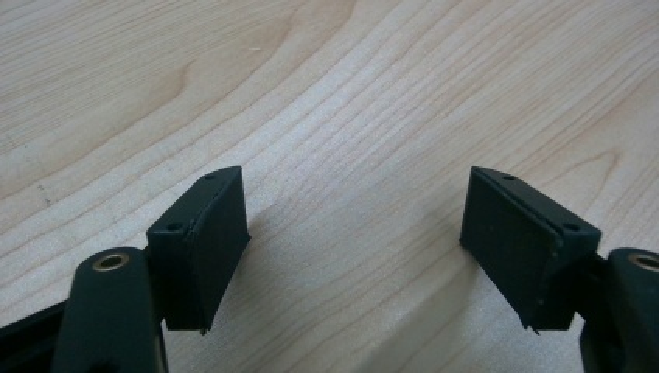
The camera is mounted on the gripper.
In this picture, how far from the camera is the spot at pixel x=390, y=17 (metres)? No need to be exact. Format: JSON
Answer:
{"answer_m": 0.15}
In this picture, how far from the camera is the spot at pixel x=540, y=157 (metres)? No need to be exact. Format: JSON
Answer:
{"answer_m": 0.12}
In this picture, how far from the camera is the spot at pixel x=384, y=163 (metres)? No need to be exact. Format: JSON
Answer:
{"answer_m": 0.12}
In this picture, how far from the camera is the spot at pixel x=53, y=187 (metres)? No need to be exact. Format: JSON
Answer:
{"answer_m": 0.11}
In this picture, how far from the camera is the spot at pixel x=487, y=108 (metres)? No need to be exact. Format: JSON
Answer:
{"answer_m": 0.13}
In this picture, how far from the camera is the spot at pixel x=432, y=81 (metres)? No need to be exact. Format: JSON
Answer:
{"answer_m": 0.13}
